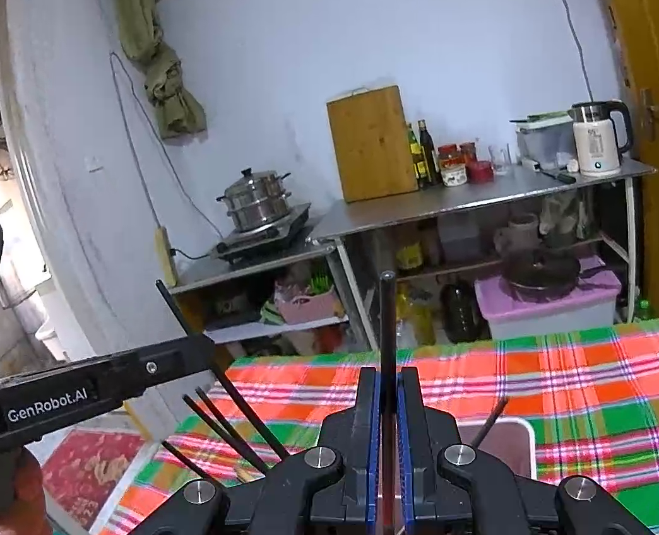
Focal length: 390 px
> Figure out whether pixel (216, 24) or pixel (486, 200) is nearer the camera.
Pixel (486, 200).
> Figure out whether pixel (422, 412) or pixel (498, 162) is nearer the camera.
Pixel (422, 412).
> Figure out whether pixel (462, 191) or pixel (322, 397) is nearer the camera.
Pixel (322, 397).
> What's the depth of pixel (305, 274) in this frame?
4.6 feet.
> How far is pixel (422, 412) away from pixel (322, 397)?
1.6 feet.
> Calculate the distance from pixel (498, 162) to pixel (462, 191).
1.0 feet.
